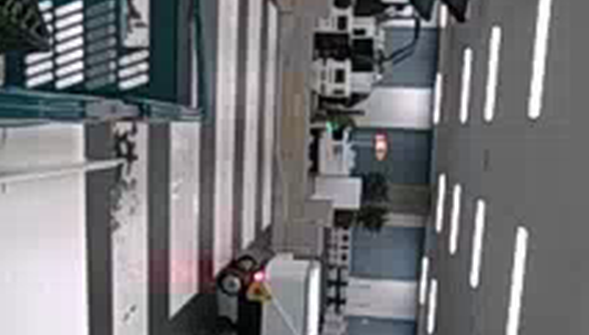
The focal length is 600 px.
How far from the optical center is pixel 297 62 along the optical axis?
732.1 centimetres

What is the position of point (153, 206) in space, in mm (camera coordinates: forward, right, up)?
(2939, -699, -194)

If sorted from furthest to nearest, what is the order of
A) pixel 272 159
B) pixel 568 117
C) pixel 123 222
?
pixel 272 159
pixel 568 117
pixel 123 222

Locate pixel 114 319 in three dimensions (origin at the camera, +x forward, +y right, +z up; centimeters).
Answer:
(249.3, -77.2, -65.2)

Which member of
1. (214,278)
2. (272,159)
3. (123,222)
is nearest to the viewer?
(123,222)

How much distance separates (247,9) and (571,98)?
2.793m

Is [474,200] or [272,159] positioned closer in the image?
[272,159]

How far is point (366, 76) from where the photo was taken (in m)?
9.888

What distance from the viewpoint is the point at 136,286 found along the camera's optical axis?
274.5 cm

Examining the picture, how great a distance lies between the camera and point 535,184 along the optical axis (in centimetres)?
605.2

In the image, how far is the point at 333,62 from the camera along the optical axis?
914.0cm

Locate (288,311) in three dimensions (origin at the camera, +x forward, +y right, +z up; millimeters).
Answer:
(4357, -44, -1065)

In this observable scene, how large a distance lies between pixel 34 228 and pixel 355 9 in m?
9.545

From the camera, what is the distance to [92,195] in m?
2.274

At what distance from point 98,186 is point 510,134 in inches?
235.26

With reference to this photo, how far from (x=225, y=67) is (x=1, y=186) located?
386.6cm

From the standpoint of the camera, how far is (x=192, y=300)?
11.990 ft

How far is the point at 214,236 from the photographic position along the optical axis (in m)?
4.160

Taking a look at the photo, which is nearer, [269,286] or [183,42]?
[183,42]

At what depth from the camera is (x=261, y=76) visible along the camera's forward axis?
5.641 m

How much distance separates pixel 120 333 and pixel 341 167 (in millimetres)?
7433

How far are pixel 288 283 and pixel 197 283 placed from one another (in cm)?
82.5

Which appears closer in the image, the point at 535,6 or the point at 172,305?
the point at 172,305
